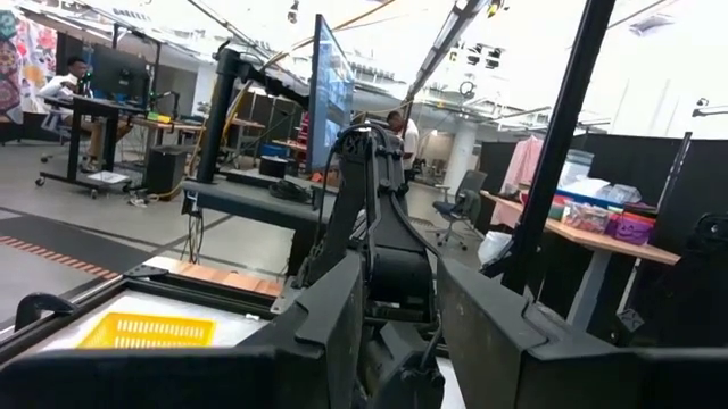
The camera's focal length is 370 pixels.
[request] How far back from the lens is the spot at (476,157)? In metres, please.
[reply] 5.156
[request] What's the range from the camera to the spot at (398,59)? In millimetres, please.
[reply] 4621
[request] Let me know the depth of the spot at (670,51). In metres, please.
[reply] 3.441
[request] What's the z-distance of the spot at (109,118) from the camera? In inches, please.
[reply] 147.3
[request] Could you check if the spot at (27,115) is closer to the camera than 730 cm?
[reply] Yes
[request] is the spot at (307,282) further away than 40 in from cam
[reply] No
